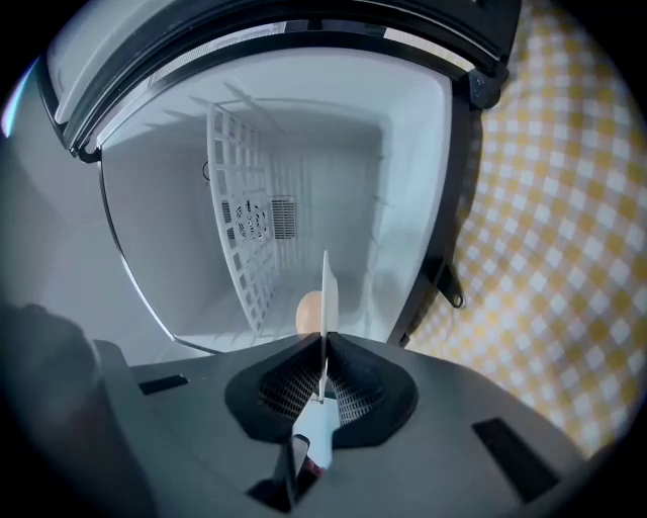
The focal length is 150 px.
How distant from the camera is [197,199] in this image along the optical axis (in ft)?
0.919

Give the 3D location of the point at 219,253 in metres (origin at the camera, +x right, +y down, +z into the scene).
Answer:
(-0.275, -0.014, 0.356)

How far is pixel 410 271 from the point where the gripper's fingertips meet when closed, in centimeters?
10.9

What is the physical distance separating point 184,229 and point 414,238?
411 millimetres

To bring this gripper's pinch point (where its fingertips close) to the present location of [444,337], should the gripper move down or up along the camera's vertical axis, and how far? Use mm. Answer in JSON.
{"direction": "down", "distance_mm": 36}

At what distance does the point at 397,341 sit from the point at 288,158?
1.213 feet

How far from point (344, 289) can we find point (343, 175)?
25.8 cm

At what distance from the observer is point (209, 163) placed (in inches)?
4.80

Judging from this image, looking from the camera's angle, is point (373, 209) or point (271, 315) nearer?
point (373, 209)

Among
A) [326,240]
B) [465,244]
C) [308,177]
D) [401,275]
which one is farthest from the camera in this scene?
[326,240]

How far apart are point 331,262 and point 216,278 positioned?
30.7 cm

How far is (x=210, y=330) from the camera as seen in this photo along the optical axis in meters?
0.254

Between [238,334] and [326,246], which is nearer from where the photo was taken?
[238,334]

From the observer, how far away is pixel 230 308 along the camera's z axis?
31.1 centimetres

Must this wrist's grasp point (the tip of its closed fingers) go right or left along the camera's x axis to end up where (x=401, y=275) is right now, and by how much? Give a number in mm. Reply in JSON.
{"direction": "right", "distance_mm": 93}

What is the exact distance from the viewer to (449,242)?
0.126 meters

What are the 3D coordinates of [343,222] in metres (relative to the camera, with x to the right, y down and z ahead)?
(0.040, -0.079, 0.323)

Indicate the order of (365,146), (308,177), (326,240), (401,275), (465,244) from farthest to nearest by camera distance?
(326,240)
(308,177)
(365,146)
(401,275)
(465,244)

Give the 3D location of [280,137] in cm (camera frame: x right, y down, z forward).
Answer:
(-8.2, -22.7, 23.5)

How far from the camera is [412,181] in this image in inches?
5.16

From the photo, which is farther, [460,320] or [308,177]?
[308,177]

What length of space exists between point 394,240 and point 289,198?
0.753 ft

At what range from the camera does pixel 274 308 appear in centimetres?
32.7

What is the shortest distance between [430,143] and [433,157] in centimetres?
1.4

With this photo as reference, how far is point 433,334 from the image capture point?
0.508ft

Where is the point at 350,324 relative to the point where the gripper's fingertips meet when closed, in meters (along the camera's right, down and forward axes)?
(0.059, 0.080, 0.187)

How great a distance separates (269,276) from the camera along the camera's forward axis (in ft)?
1.060
